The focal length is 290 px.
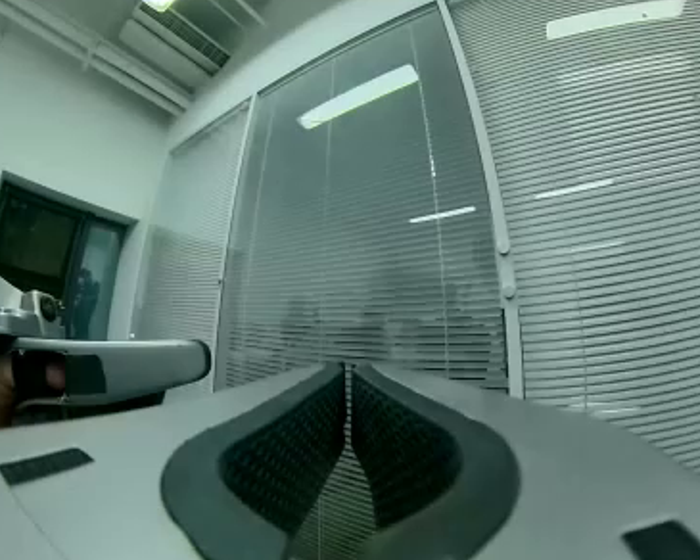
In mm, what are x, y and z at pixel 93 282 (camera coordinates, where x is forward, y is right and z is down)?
(2048, -2219, 127)

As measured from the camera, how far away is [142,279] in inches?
71.95

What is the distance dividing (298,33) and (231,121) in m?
0.701

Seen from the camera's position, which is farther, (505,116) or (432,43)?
(432,43)

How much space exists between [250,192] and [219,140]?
0.638 meters

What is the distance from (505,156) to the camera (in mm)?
703

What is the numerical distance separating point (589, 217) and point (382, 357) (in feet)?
2.159

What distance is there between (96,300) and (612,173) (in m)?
3.269

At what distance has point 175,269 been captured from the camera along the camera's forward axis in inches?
61.64

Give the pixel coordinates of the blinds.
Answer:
(651, 244)

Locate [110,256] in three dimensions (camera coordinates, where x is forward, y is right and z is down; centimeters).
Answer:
(215.8, -214.2, -12.3)

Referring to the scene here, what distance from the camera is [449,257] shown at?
78.0cm

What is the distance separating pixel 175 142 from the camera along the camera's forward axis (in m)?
2.017

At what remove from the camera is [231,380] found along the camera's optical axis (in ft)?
3.812

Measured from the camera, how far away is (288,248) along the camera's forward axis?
3.604 feet

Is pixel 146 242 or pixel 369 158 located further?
pixel 146 242

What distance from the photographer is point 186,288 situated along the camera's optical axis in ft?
4.771

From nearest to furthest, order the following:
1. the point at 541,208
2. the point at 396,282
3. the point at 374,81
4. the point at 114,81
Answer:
the point at 541,208, the point at 396,282, the point at 374,81, the point at 114,81
